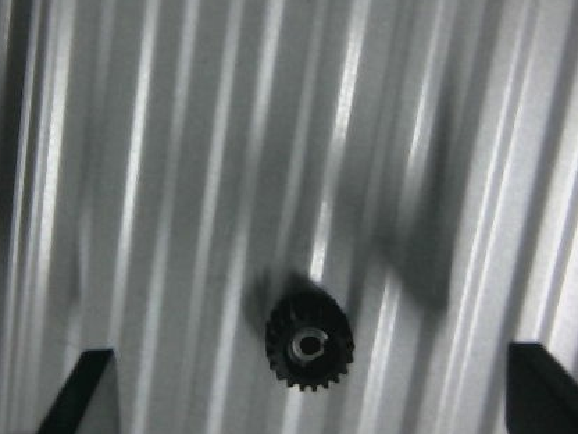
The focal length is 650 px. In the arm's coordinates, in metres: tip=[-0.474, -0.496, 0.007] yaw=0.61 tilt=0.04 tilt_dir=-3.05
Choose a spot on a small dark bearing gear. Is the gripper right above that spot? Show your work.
Small dark bearing gear: pixel (310, 347)
Spot straight below the gripper: (307, 360)
Gap right in the picture ≈ 0.001 m
Gap up in the picture ≈ 0.003 m
Picture right, in the arm's axes = (cos(yaw), sin(yaw)) = (cos(0.61), sin(0.61)) = (0.820, 0.573)
Picture up, in the arm's axes = (-sin(yaw), cos(yaw)) = (-0.573, 0.820)
Move = gap right × picture right + gap up × picture up = 0.001 × (0.820, 0.573) + 0.003 × (-0.573, 0.820) = (-0.001, 0.003) m
Target = tip + move = (-0.474, -0.496) + (-0.001, 0.003) = (-0.475, -0.493) m
Length of the move = √((-0.001)² + 0.003²) = 0.003 m
Lined up (within 0.02 m)? 0.003 < 0.02, so yes
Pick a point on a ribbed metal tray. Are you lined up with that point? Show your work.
Ribbed metal tray: pixel (370, 47)
Spot straight below the gripper: (307, 360)
Gap right in the picture ≈ 0.017 m
Gap up in the picture ≈ 0.076 m
Picture right, in the arm's axes = (cos(yaw), sin(yaw)) = (cos(0.61), sin(0.61)) = (0.820, 0.573)
Picture up, in the arm's axes = (-sin(yaw), cos(yaw)) = (-0.573, 0.820)
Move = gap right × picture right + gap up × picture up = 0.017 × (0.820, 0.573) + 0.076 × (-0.573, 0.820) = (-0.030, 0.072) m
Target = tip + move = (-0.474, -0.496) + (-0.030, 0.072) = (-0.504, -0.424) m
Length of the move = √((-0.030)² + 0.072²) = 0.078 m
Lined up (within 0.02 m)? 0.078 ≥ 0.02, so no
